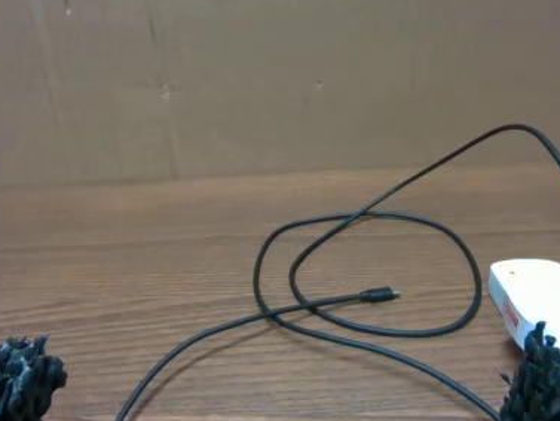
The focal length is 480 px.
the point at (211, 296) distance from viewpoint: 16.4 inches
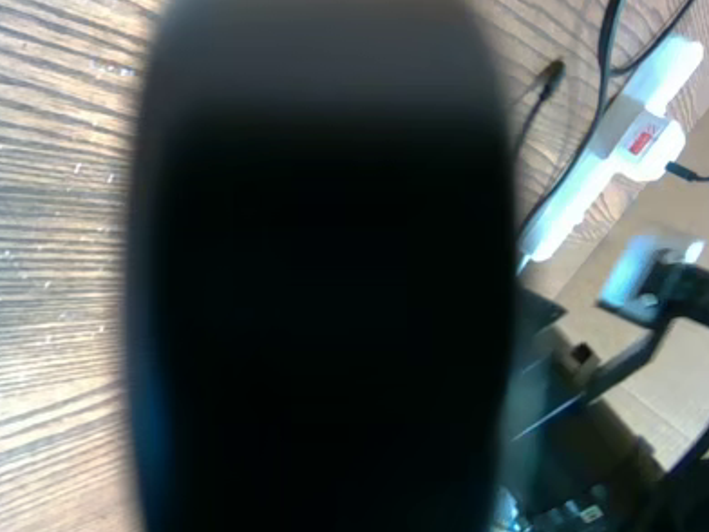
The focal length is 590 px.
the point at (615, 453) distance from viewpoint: 9.8 inches
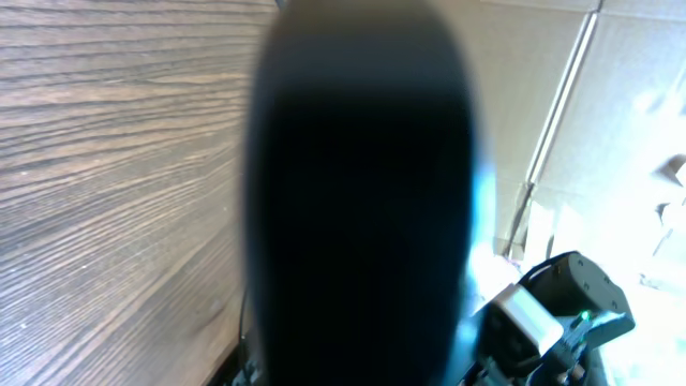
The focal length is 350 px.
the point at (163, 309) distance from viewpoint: 12.5 inches
